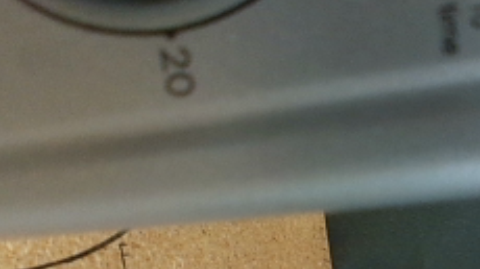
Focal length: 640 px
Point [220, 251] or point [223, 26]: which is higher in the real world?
Point [223, 26] is higher.

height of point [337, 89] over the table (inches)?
It's 5 inches up.

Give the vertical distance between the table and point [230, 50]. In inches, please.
Its height is 5 inches.

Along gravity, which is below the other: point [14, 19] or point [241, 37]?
Point [14, 19] is lower.

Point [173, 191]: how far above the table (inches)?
Its height is 4 inches.

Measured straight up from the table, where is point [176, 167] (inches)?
Its height is 4 inches.

